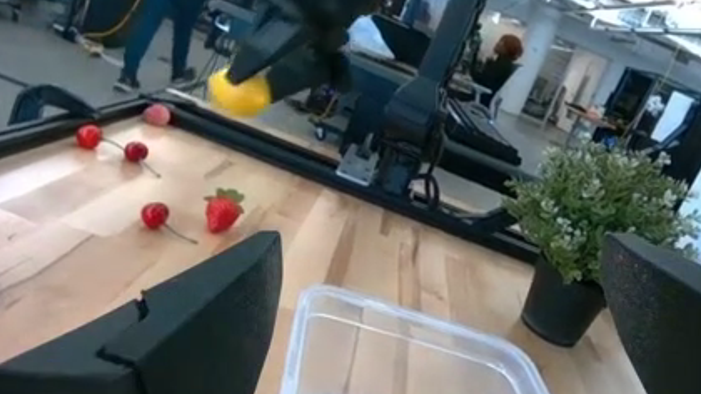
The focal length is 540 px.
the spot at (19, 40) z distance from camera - 327.5 centimeters
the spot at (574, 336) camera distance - 55.3 centimeters
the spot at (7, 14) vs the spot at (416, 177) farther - the spot at (7, 14)
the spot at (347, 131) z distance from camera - 91.8 centimeters
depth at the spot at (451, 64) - 70.3 centimeters
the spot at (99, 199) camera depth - 51.9 centimeters
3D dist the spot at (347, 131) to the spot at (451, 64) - 26.3 centimeters
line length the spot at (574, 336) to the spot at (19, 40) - 364.8 centimeters
